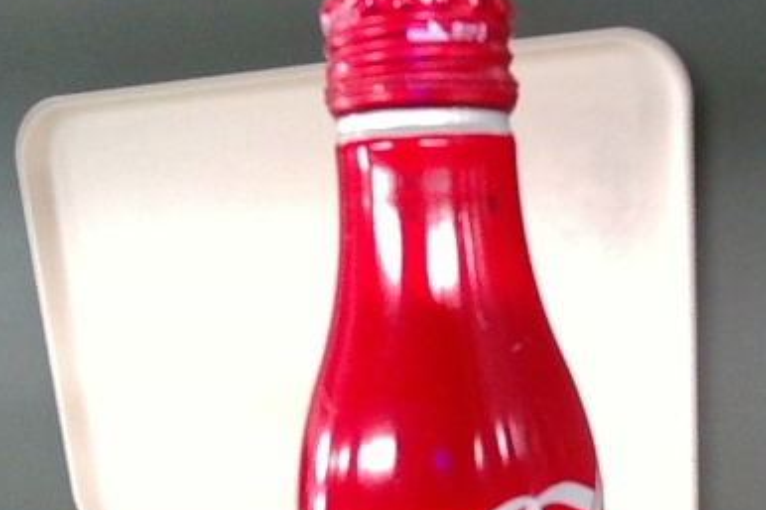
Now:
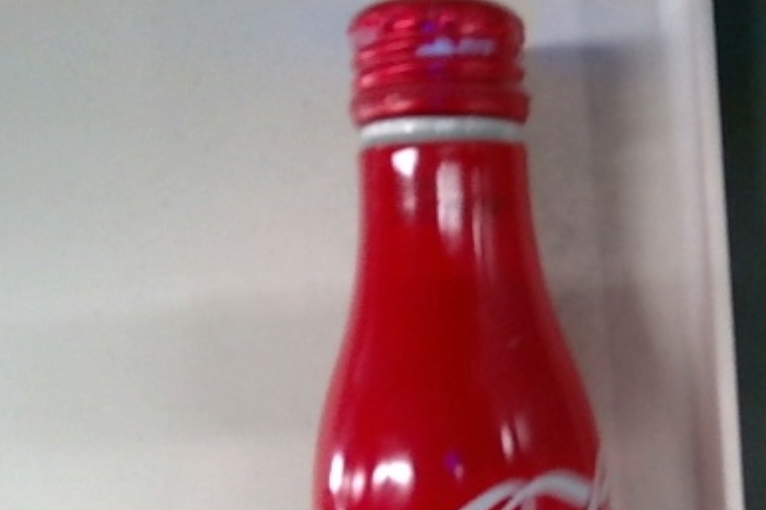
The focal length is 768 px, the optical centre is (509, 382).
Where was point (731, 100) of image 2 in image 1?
[697, 153]
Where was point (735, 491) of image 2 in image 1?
[690, 324]
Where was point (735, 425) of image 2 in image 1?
[692, 294]
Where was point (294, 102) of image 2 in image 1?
hidden
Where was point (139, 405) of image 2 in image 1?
hidden
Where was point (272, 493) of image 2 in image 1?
hidden
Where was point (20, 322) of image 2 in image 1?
hidden
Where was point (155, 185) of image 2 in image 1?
hidden
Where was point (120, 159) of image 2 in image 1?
hidden
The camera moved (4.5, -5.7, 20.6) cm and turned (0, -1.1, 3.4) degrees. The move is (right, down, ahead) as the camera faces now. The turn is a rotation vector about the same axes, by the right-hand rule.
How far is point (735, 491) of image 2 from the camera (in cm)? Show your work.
Same point in image 1: (690, 324)
Lens distortion: small
With the camera's turn undone = (690, 324) rotated by (0, 1.1, -3.4) degrees = (702, 313)
Shift in y = 313 - 491 = -178 px
Pixels from centre = 313 - 382 = -69 px
Depth = (focal length * move down - pixels from centre * move ahead) / shift = (768 * (-5.7) - (-69) * 20.6) / (-178) = (-4377.6 - (-1421.4)) / (-178) = -2956.2 / (-178) = 16.6 cm
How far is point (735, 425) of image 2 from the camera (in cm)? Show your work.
Same point in image 1: (692, 294)
Lens distortion: small
With the camera's turn undone = (692, 294) rotated by (0, 1.1, -3.4) degrees = (702, 282)
Shift in y = 282 - 425 = -143 px
Pixels from centre = 282 - 382 = -100 px
Depth = (focal length * move down - pixels from centre * move ahead) / shift = (768 * (-5.7) - (-100) * 20.6) / (-143) = (-4377.6 - (-2060)) / (-143) = -2317.6 / (-143) = 16.2 cm
